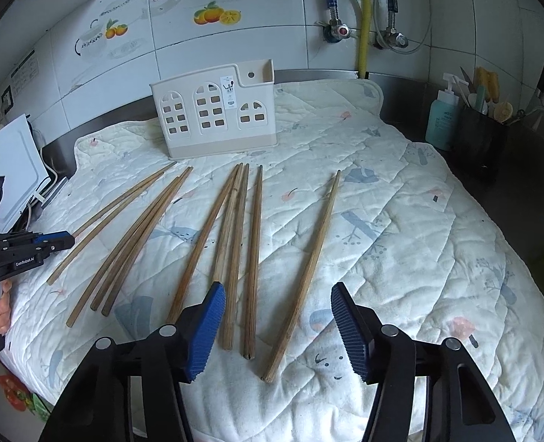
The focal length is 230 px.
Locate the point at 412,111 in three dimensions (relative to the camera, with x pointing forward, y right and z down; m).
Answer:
(0.455, 0.349, -0.278)

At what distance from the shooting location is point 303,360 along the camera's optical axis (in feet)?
0.40

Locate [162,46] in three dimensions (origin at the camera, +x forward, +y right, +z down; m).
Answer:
(0.358, -0.244, -0.390)

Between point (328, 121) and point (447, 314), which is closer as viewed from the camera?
point (447, 314)

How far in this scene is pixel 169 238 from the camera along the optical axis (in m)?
0.22

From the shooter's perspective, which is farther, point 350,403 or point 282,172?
point 282,172

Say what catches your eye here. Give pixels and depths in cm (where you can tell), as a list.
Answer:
- white board (7, 161)
- black utensil pot (481, 142)
- teal soap bottle (442, 122): 32.6 cm

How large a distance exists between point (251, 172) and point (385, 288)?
216mm

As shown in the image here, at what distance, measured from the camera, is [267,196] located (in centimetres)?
25.2

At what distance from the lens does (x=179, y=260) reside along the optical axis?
0.639ft

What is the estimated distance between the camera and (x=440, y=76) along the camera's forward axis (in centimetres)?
36.5

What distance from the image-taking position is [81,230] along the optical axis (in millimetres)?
244

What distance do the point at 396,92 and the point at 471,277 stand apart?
0.47 m

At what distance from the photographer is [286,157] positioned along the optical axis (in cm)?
32.4

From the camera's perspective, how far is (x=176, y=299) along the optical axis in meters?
0.16

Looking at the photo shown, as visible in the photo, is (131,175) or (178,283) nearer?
(178,283)

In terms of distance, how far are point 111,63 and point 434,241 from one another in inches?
27.31

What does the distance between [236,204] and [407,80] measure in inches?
20.01
